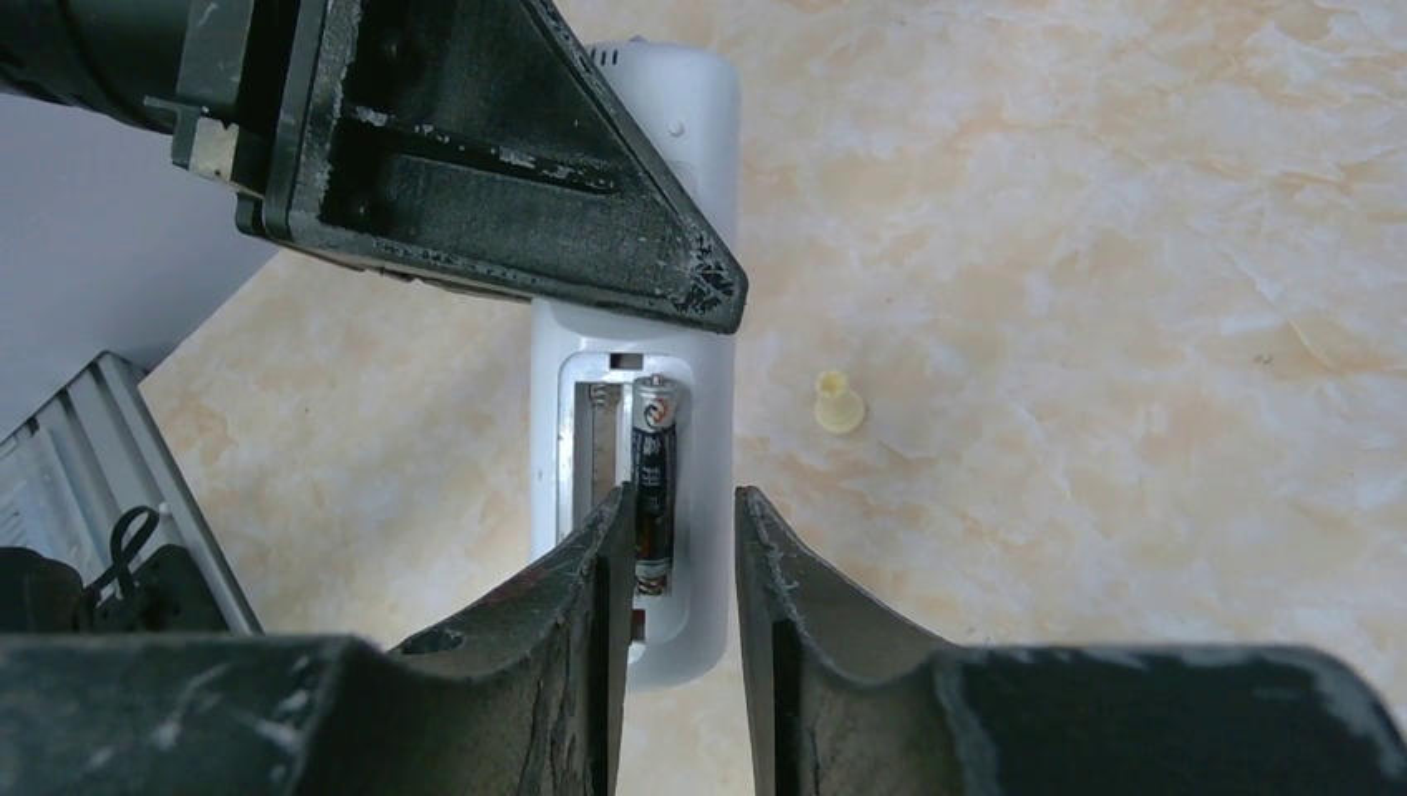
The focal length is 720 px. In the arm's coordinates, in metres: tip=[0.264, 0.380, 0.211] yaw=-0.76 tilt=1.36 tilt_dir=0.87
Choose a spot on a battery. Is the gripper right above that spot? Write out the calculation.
Battery: at (657, 393)
Going straight down, the gripper lands at: (687, 504)
Error right in the picture: about -0.002 m
Error up in the picture: about 0.020 m
Picture right, in the arm's axes = (cos(yaw), sin(yaw)) = (cos(-0.76), sin(-0.76)) = (0.725, -0.689)
Picture up, in the arm's axes = (-sin(yaw), cos(yaw)) = (0.689, 0.725)
Move = error right * picture right + error up * picture up = -0.002 * (0.725, -0.689) + 0.020 * (0.689, 0.725) = (0.012, 0.016) m
New position = tip + move = (0.264, 0.380) + (0.012, 0.016) = (0.276, 0.396) m
Distance to move = sqrt(0.012^2 + 0.016^2) = 0.02000 m
Lined up (within 0.02 m)? 0.02000 >= 0.02, so no
